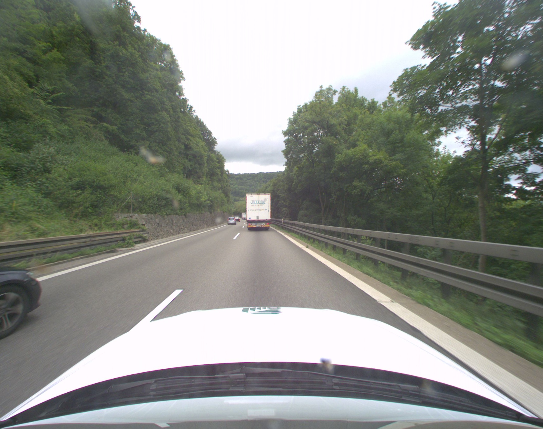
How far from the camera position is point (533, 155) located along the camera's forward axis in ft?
36.2

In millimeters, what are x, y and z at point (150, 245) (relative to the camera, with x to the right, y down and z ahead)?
(-6721, 1690, 12892)

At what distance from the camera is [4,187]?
9.71 meters

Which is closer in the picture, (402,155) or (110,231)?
(110,231)

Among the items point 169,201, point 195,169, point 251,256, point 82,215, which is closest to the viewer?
point 251,256

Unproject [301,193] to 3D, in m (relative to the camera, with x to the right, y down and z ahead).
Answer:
(5.10, -3.52, 41.64)

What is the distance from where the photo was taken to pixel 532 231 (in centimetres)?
937

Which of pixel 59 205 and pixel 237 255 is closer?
pixel 237 255

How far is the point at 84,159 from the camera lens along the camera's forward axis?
14382 mm

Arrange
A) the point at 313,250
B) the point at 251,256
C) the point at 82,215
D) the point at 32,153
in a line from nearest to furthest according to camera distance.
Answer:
the point at 251,256
the point at 313,250
the point at 82,215
the point at 32,153

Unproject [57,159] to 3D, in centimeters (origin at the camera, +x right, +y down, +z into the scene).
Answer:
(-1173, -299, 1248)

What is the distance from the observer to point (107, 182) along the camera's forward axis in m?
13.0

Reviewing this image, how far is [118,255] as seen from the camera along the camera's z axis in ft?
29.9

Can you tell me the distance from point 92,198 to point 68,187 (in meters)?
1.15

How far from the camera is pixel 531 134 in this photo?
1062 cm

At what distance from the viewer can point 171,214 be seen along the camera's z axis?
65.6ft

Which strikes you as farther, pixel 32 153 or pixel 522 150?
pixel 32 153

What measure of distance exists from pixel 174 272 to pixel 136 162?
1731 cm

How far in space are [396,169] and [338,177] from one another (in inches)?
211

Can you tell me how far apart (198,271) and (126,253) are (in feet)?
17.1

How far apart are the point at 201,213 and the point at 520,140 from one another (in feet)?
95.0

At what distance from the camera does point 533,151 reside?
10.9 metres

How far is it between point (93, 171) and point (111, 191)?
4.57 ft
